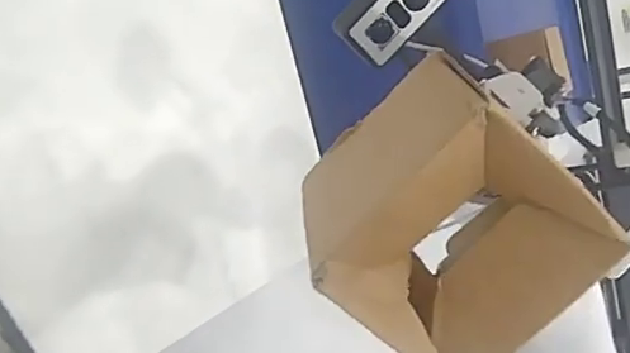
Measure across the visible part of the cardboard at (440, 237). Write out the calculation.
True span ≈ 8.3 cm
Edge pixels: (358, 320), (537, 141)
Span in the image = √((537 - 358)² + (320 - 141)²) = 253 px
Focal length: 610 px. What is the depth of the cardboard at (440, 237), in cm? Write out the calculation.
Distance = focal length · true span / span in the image = 610 · 8.3 / 253 = 20.0 cm
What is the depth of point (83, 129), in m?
0.41
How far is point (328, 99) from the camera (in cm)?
76.7
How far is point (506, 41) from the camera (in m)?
0.70
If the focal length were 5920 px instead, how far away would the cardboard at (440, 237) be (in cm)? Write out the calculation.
Distance = focal length · true span / span in the image = 5920 · 8.3 / 253 = 194.2 cm
